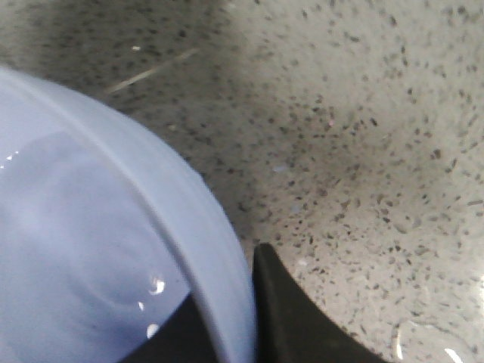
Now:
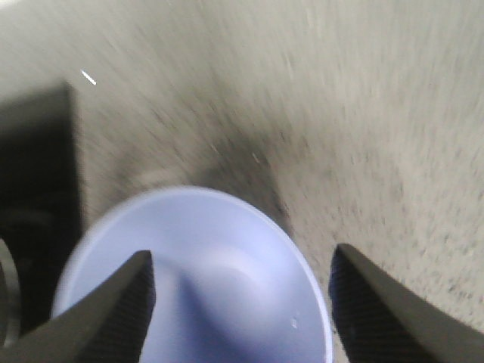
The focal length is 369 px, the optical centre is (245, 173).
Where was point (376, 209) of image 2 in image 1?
[362, 98]
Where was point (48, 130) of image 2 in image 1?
out of view
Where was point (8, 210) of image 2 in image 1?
out of view
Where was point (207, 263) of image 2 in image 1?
[89, 242]
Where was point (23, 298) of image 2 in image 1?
out of view
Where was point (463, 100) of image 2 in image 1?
out of view
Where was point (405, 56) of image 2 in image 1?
out of view
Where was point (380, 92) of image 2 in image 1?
out of view
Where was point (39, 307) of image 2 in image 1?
out of view
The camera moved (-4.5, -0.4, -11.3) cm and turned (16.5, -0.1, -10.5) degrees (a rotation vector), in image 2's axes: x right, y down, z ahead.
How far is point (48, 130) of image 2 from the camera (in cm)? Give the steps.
Match in image 1: out of view, so can't triangulate
Depth by eye ≈ 32.4 cm
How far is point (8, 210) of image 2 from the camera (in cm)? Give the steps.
Match in image 1: out of view, so can't triangulate
Depth by eye ≈ 31.8 cm
